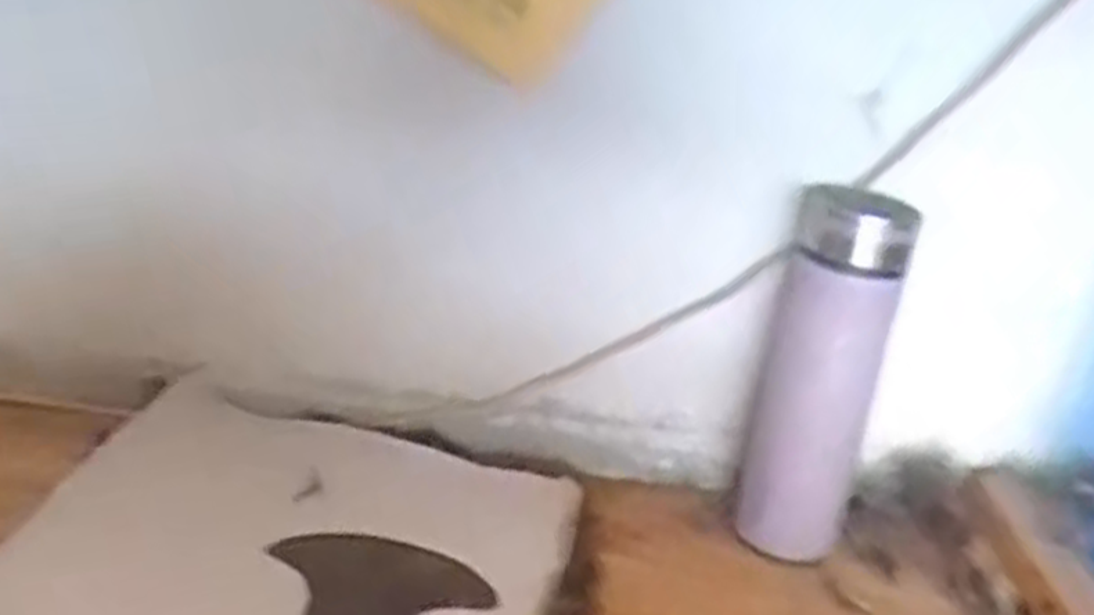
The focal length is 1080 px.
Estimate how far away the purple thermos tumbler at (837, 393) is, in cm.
65.6
